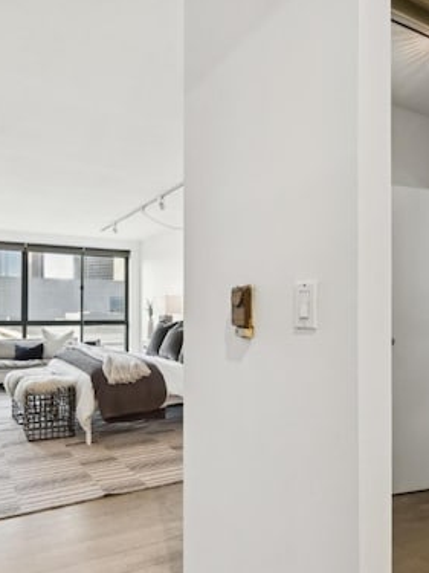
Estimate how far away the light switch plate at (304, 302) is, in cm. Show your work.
Edge pixels: (305, 280), (305, 330)
Real size ≈ 12.4 cm
Size in the image = 330 − 280 = 50 px
Focal length ≈ 430 px
Depth = focal length × real size / size in the image = 430 × 12.4 / 50 = 106.6 cm
